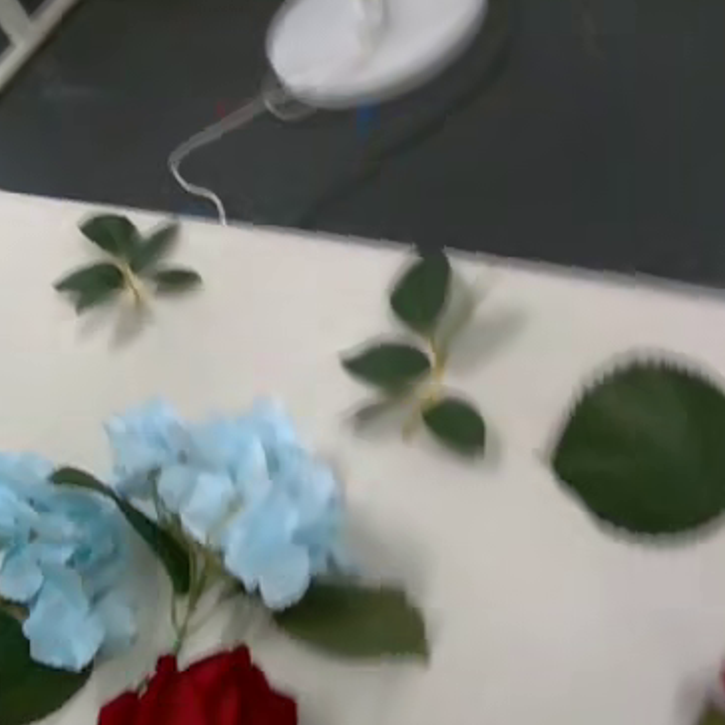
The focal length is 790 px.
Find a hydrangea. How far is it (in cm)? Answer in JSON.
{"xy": [253, 488], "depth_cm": 36.0}
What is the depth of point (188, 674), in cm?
35.4
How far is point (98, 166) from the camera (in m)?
2.05
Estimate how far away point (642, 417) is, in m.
0.37
